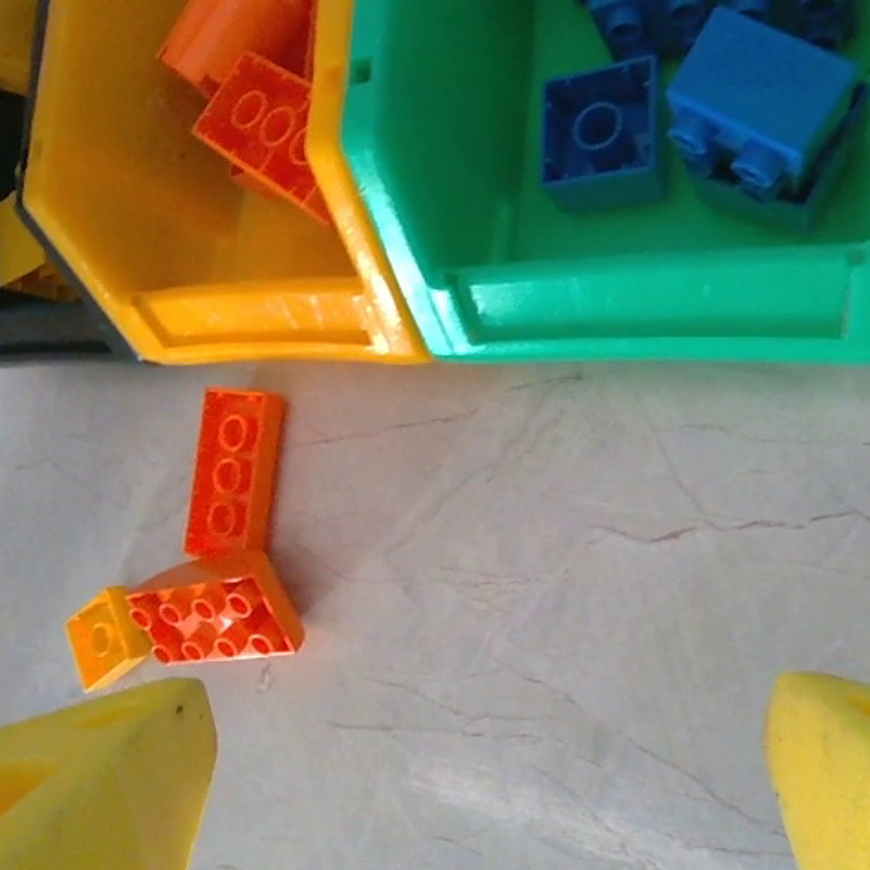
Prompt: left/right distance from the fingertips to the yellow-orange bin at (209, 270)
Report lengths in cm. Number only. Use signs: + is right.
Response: -10.2

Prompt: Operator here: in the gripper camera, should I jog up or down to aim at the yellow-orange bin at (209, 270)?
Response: up

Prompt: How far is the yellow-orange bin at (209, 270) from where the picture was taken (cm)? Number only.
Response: 27.0

